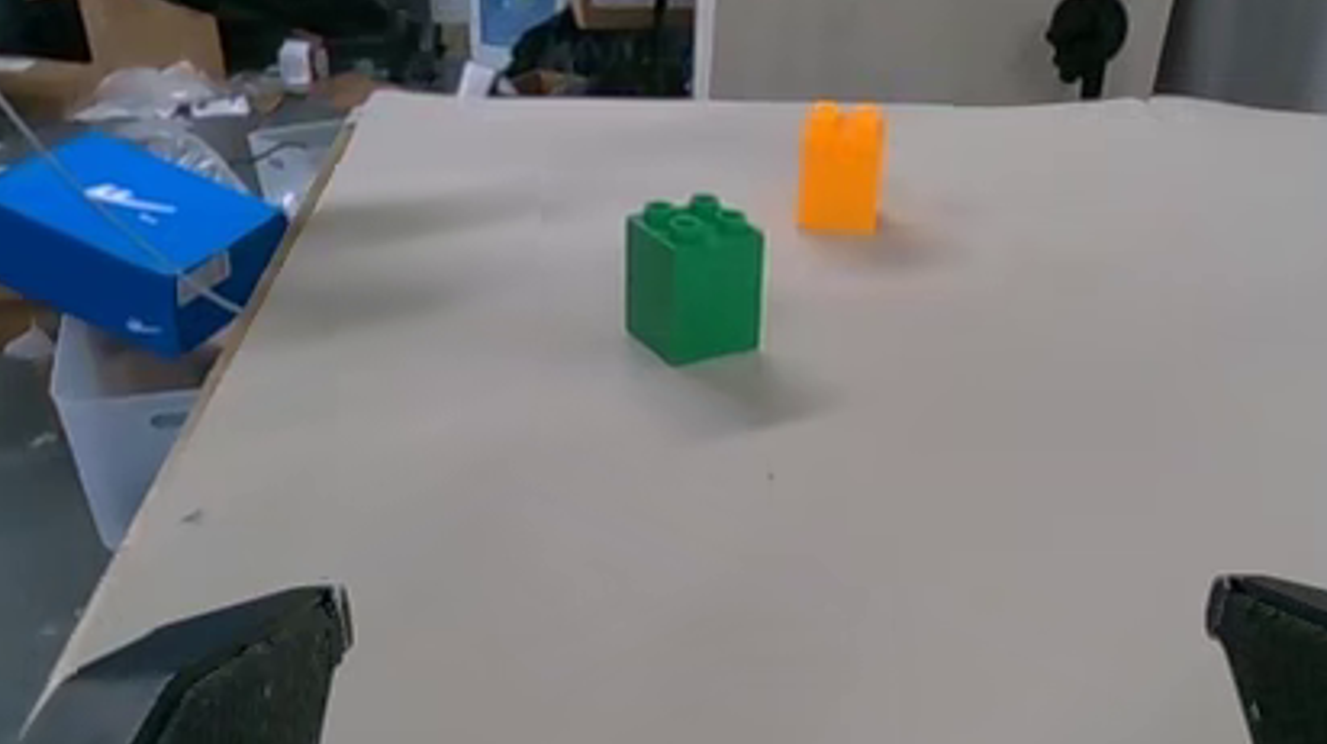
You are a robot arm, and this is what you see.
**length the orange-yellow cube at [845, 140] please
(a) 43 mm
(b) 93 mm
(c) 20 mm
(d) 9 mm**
a

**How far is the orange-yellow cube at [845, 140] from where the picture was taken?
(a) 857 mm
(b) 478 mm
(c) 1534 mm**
b

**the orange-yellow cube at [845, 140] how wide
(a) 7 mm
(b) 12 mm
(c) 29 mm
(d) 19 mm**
c

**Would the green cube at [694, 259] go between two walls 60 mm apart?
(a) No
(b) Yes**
b

